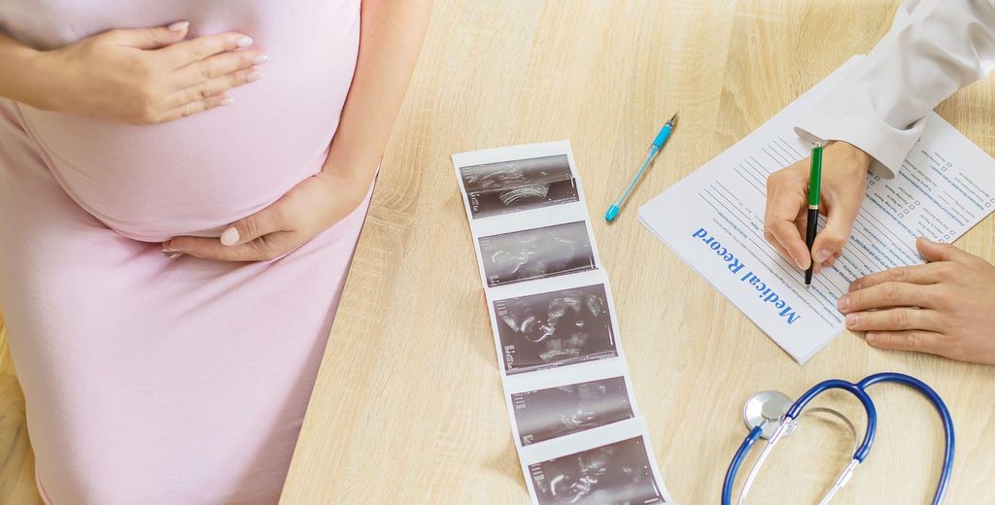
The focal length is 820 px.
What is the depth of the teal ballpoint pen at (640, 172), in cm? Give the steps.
Edges: (677, 114), (606, 222)
Actual size across the view ≈ 17.5 cm
Apparent size = √((677 − 606)² + (222 − 114)²) = 129 px
Distance from the camera = focal length × actual size ÷ apparent size = 820 × 17.5 ÷ 129 = 111.2 cm
